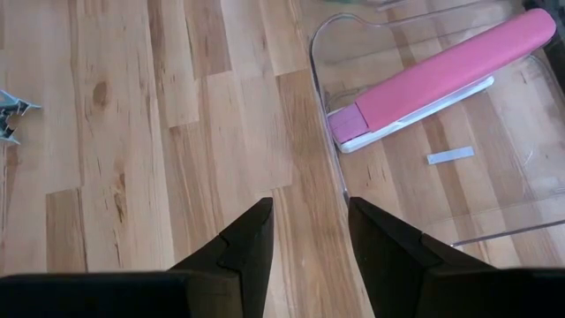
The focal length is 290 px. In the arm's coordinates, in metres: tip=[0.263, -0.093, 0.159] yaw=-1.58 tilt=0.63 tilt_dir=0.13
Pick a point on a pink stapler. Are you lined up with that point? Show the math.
Pink stapler: at (450, 76)
Going straight down, the gripper lands at: (316, 225)
Error right in the image ≈ 0.105 m
Error up in the image ≈ 0.109 m
Image right, in the arm's axes = (cos(yaw), sin(yaw)) = (cos(-1.58), sin(-1.58)) = (-0.009, -1.000)
Image up, in the arm's axes = (-sin(yaw), cos(yaw)) = (1.000, -0.009)
Move = error right * image right + error up * image up = 0.105 * (-0.009, -1.000) + 0.109 * (1.000, -0.009) = (0.108, -0.106) m
Goal = tip + move = (0.263, -0.093) + (0.108, -0.106) = (0.371, -0.199) m
Length of the move = sqrt(0.108^2 + (-0.106)^2) = 0.151 m
Lined up (within 0.02 m)? 0.151 >= 0.02, so no
